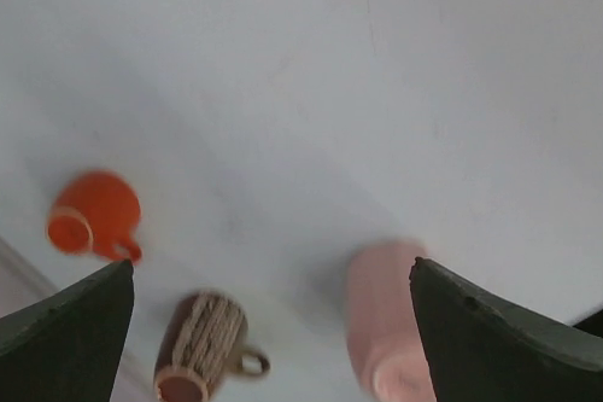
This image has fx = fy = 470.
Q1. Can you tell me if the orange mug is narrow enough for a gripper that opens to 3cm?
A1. no

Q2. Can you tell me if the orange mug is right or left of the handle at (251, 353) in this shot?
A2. left

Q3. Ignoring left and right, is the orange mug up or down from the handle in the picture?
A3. up

